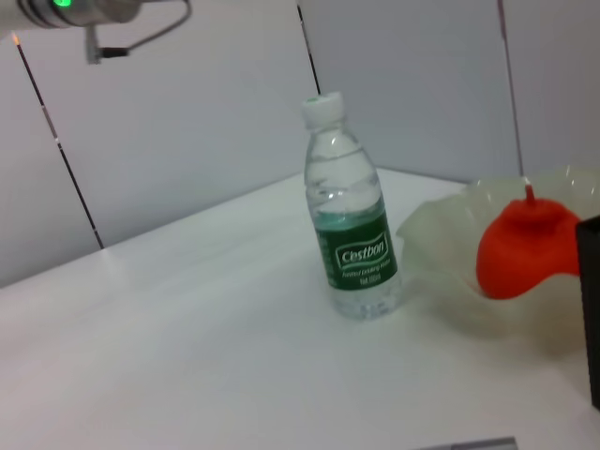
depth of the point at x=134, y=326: 55.9 cm.
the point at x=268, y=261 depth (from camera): 62.8 cm.
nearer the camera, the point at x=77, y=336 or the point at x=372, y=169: The point at x=372, y=169.
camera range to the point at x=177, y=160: 86.0 cm.
